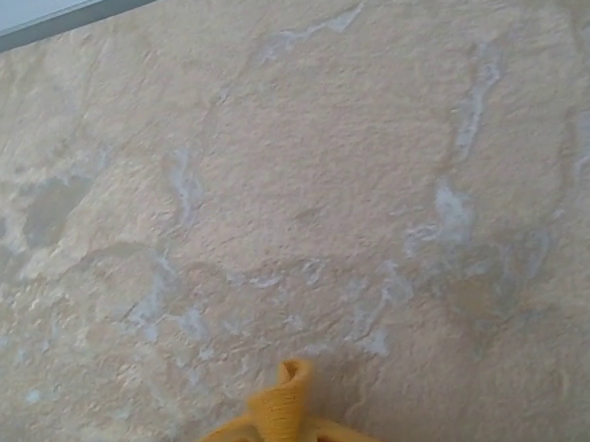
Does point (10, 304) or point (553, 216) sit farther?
point (10, 304)

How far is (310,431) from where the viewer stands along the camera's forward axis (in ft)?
0.271

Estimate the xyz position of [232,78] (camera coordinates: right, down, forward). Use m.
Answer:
(-0.013, -0.030, 0.114)

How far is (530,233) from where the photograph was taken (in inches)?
3.58

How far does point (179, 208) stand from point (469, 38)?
66mm

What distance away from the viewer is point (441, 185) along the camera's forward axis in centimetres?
9.7

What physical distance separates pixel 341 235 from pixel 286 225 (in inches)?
0.45

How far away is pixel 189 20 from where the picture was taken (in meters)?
0.119

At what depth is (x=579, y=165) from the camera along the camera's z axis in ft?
0.295

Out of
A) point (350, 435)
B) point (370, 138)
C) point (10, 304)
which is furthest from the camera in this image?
point (10, 304)

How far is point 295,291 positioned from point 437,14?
5.9 cm

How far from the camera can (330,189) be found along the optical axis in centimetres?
10.3

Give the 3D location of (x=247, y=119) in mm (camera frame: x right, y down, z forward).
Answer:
(-10, -21, 111)

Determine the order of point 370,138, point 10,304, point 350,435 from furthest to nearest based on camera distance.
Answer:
point 10,304
point 370,138
point 350,435

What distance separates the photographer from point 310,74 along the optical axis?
0.355 ft

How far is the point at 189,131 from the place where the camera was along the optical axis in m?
0.115

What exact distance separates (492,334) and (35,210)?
10.6cm

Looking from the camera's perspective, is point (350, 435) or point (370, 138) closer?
point (350, 435)

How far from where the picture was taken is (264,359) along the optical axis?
10.3cm

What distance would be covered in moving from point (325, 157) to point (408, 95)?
0.019 metres

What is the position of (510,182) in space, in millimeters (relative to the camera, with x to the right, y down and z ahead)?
(37, -7, 93)
